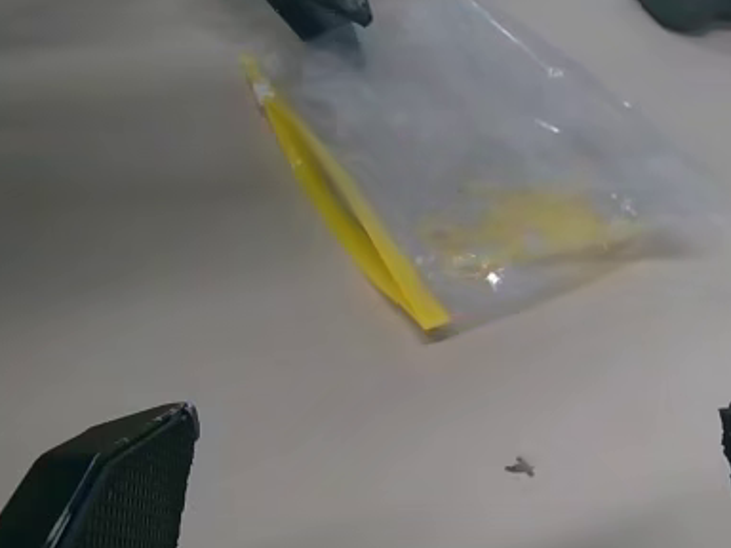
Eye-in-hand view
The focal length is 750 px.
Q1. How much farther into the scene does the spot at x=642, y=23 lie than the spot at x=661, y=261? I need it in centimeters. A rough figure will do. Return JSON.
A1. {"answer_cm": 21}

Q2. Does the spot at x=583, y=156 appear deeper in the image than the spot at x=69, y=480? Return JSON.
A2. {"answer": true}

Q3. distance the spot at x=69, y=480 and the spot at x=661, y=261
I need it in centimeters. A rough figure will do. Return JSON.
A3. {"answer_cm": 29}

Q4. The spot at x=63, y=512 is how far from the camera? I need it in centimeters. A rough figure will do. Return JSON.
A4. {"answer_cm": 7}

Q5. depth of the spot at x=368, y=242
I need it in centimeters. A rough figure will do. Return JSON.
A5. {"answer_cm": 30}

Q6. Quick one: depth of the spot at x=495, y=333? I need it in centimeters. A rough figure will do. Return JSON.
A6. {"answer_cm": 27}

